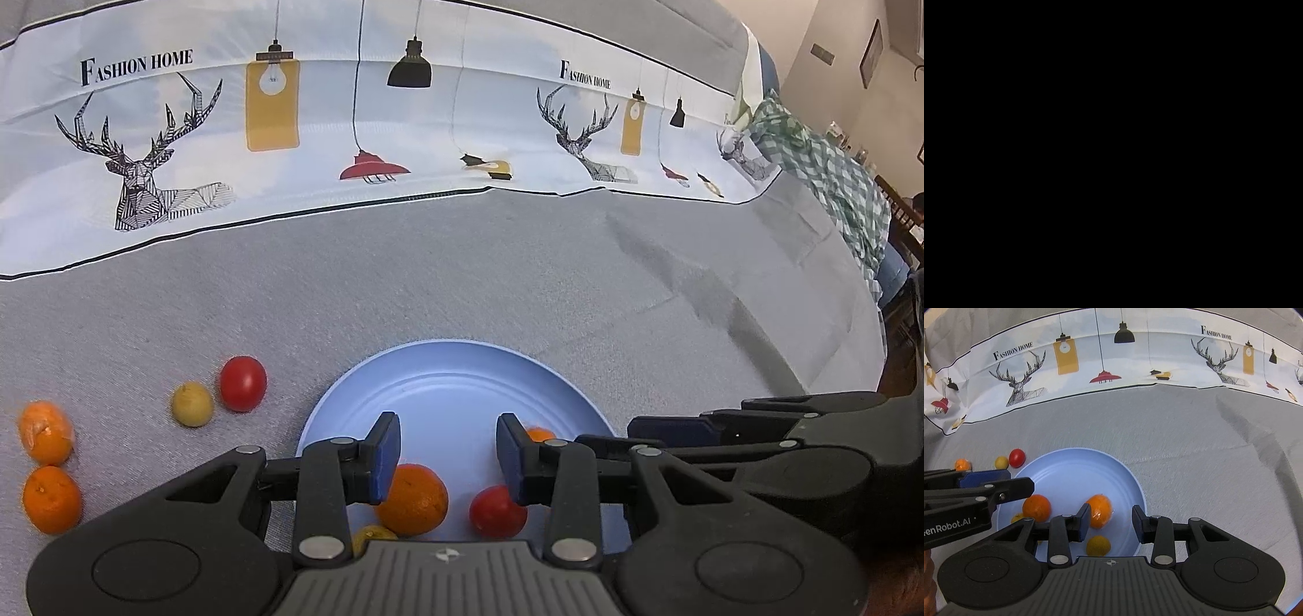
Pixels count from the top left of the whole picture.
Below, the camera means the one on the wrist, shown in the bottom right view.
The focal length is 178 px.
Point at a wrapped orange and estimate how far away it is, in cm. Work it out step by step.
Position in the image: (1100, 511)
Opposite edges: (1097, 494), (1103, 527)
Size in pixels = sqrt((1103 - 1097)**2 + (527 - 494)**2) = 34 px
Real size ~ 3.9 cm
Distance = focal length * real size / size in pixels = 178 * 3.9 / 34 = 20.4 cm
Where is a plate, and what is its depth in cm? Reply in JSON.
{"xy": [1075, 474], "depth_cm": 25.8}
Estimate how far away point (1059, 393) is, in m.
0.40
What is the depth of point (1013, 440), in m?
0.32
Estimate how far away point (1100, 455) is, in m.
0.25
